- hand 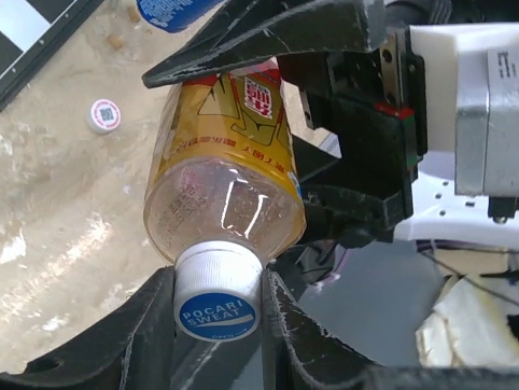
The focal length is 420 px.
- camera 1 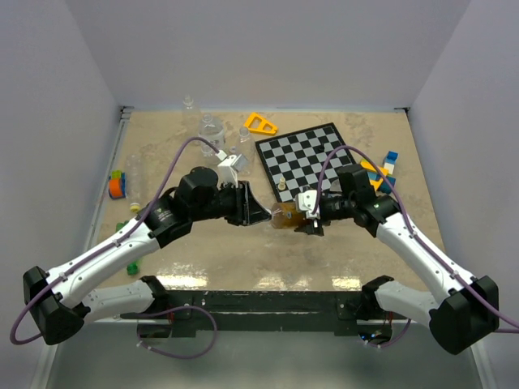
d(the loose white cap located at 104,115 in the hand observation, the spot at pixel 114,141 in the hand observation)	2.6 cm
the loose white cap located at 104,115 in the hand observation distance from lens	37.3 cm
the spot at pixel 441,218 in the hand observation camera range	41.8 cm
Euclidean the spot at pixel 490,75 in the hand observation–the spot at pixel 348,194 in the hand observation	9.6 cm
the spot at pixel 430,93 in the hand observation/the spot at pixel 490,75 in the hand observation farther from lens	the spot at pixel 430,93 in the hand observation
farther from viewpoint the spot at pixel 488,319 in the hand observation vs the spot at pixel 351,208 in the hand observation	the spot at pixel 488,319 in the hand observation
